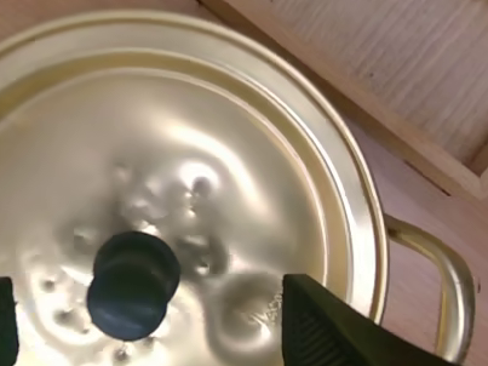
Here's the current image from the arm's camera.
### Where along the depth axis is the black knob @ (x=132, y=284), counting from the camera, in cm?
13.0 cm

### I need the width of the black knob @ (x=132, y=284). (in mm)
24 mm

